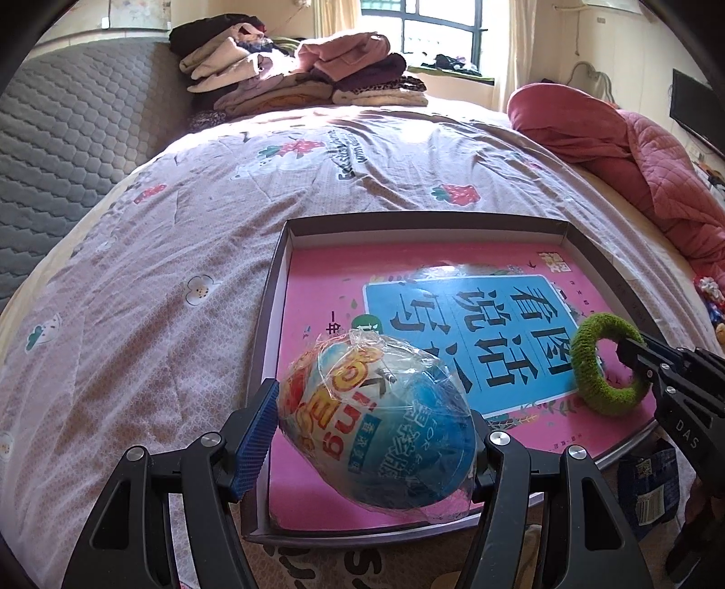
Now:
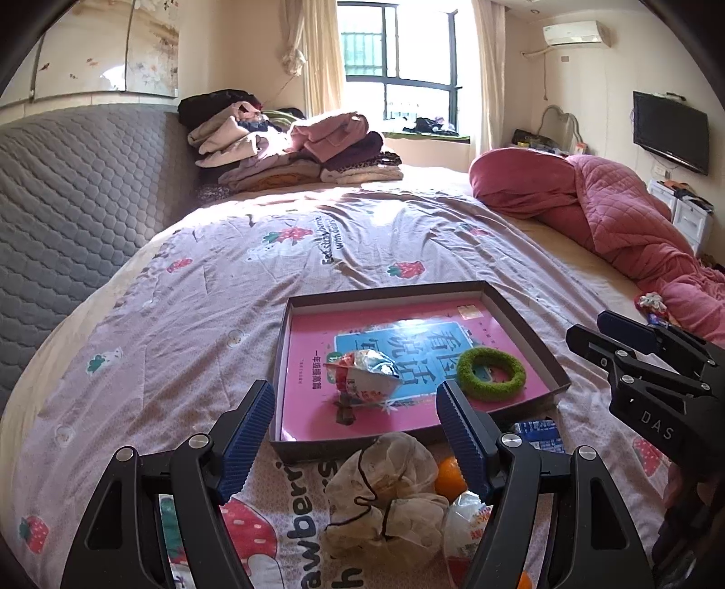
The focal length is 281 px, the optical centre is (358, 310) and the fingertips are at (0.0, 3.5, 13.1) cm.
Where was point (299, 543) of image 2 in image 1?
out of view
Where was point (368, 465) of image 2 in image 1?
out of view
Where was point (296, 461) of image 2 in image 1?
[302, 548]
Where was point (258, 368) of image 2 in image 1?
[230, 342]
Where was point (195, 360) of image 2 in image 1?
[136, 329]
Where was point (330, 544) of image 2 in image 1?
out of view
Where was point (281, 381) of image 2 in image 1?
[269, 369]
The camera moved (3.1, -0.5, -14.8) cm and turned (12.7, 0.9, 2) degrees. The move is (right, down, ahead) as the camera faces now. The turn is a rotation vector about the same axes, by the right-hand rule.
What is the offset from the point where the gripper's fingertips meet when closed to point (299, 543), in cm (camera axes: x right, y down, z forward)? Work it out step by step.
Match in image 1: out of view, so can't triangulate
Depth ≈ 15.3 cm
Right of the camera ≈ -4.4 cm
Down from the camera ≈ 17.4 cm
From the fingertips = (right, down, depth) − fingertips = (-4.4, 17.4, 15.3) − (0.0, 3.5, 13.1) = (-4.4, 13.9, 2.2) cm
Between the fingers? no
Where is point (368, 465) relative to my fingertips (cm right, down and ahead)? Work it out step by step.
Match in image 1: out of view, so can't triangulate
Depth ≈ 16.6 cm
Right of the camera ≈ 0.7 cm
Down from the camera ≈ 10.2 cm
From the fingertips = (right, down, depth) − fingertips = (0.7, 10.2, 16.6) − (0.0, 3.5, 13.1) = (0.7, 6.7, 3.5) cm
Between the fingers? no
